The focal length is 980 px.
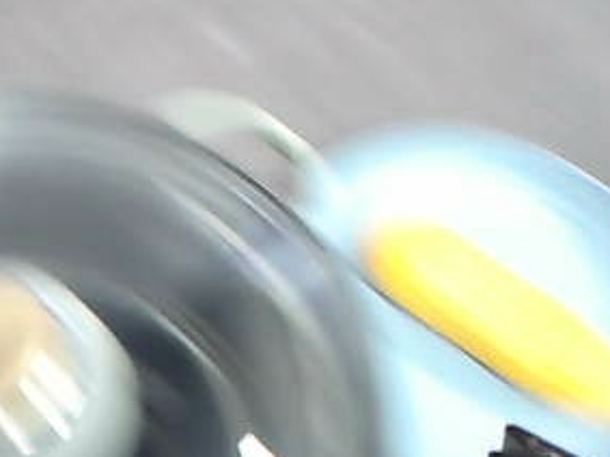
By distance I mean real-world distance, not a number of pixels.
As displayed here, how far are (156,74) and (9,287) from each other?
0.292 m

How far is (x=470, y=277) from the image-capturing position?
1.479 ft

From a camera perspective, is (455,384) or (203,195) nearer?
(203,195)

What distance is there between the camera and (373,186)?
0.493m

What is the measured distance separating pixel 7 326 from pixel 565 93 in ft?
1.315

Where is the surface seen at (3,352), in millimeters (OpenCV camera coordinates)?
(-71, 29, 223)

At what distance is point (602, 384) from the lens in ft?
1.457

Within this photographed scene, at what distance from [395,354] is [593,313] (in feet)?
0.326

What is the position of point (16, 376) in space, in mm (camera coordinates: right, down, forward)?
(-67, 34, 221)

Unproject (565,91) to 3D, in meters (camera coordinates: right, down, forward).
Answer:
(0.138, -0.073, 0.556)

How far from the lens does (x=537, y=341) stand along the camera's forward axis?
1.458 ft

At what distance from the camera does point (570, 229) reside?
50.4 cm

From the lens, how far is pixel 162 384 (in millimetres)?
376

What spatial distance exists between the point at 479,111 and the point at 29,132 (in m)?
0.285

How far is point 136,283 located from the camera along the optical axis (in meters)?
0.358

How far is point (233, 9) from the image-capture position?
21.23 inches

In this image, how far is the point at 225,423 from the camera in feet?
1.205

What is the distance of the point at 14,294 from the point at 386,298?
25.9cm

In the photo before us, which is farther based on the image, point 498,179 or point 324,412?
point 498,179

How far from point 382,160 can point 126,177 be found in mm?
196

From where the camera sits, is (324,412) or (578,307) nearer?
(324,412)

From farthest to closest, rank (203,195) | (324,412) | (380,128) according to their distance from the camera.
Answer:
(380,128) → (203,195) → (324,412)

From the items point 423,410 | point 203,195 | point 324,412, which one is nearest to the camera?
point 324,412
